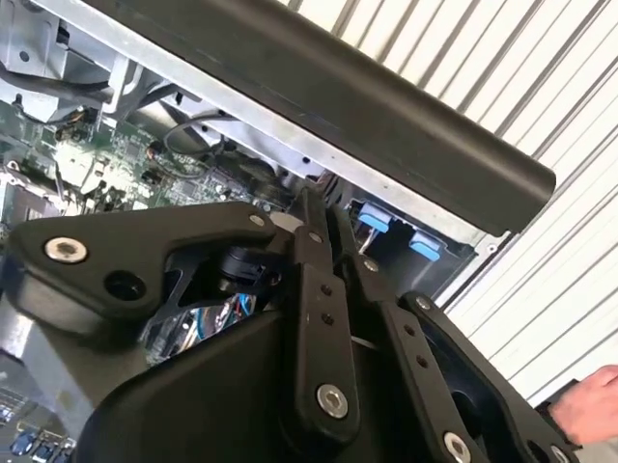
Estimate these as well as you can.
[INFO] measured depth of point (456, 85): 30.1 centimetres
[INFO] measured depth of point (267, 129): 17.3 centimetres
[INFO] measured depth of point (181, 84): 16.9 centimetres
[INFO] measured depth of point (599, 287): 36.9 centimetres
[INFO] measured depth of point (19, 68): 23.7 centimetres
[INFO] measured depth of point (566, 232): 34.7 centimetres
